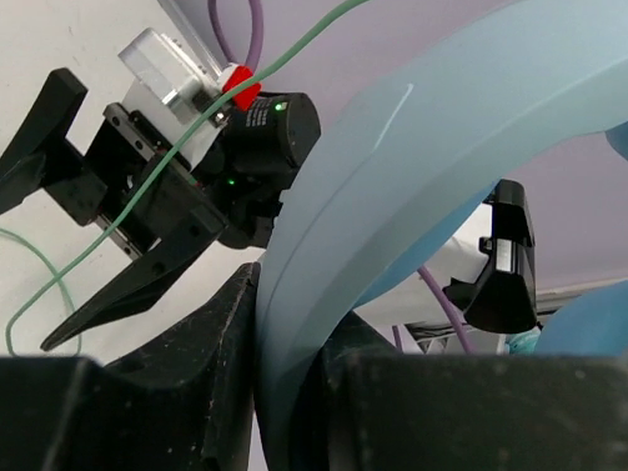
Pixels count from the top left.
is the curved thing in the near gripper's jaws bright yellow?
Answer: No, it's light blue.
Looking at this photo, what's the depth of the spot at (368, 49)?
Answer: 27.9 inches
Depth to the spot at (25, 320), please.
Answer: 20.1 inches
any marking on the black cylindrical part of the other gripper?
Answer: Yes, it has small lines of pale printed text on it.
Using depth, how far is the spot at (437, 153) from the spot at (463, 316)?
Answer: 16.2 inches
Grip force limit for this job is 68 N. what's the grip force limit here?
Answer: 68 N
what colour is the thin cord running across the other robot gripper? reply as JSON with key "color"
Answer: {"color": "green"}
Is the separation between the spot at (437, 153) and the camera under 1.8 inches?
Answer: No
